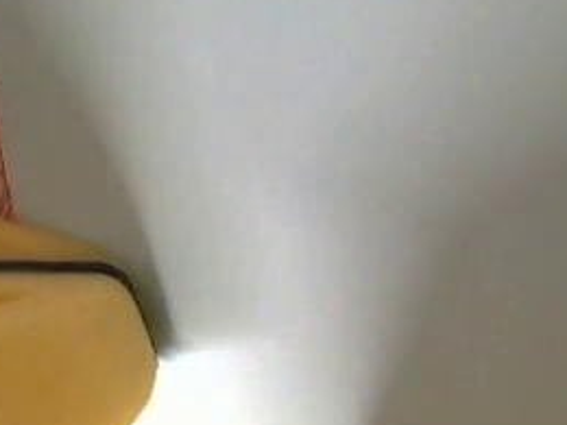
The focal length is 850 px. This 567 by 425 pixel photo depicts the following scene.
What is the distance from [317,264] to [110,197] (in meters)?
0.03

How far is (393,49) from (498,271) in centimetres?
2.1

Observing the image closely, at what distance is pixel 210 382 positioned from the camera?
0.329 ft

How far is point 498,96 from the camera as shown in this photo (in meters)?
0.07

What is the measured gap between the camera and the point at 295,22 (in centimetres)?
7.5

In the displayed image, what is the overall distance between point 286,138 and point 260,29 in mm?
10

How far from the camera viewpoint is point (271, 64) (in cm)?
7.9

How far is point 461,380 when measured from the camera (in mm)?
78

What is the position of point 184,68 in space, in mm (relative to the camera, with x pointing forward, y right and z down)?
(86, -10, -14)

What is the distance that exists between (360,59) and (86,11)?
0.111ft

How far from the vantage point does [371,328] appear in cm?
8.3

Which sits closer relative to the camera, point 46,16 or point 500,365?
point 500,365

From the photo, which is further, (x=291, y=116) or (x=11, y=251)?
(x=11, y=251)

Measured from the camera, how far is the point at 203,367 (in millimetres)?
100

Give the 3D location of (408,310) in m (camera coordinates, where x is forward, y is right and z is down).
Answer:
(0.079, 0.012, 0.009)

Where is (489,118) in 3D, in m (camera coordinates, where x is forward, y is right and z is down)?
(0.067, 0.017, -0.008)

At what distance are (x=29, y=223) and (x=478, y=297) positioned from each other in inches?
2.44

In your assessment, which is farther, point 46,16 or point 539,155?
point 46,16

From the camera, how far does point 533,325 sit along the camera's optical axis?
0.07m

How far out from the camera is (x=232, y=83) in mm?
82

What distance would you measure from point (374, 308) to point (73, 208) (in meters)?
0.04
